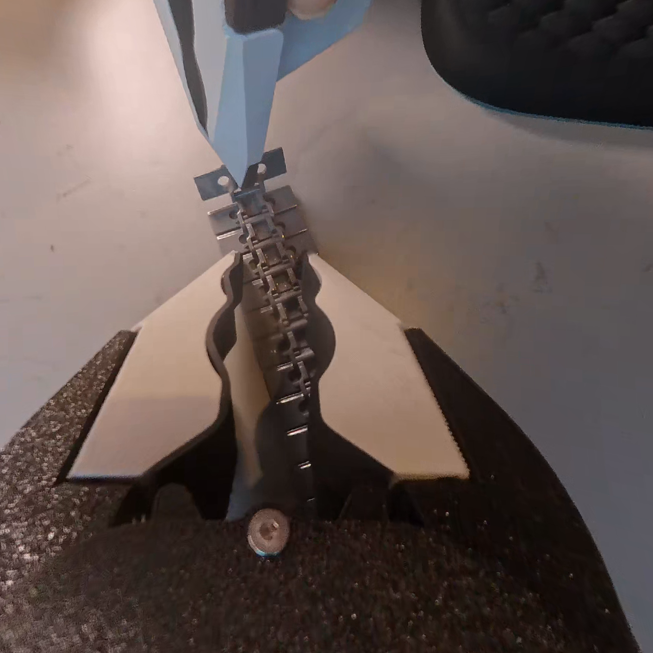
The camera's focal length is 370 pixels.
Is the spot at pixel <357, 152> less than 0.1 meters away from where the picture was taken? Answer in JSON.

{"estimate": false}

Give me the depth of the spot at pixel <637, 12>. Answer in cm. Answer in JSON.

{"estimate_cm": 16.6}

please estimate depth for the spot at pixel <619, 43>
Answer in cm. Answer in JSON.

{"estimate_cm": 16.3}

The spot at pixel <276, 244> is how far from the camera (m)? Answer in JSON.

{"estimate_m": 0.150}

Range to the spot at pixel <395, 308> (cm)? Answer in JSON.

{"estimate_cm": 15.7}

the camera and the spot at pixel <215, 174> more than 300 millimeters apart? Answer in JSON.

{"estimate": false}

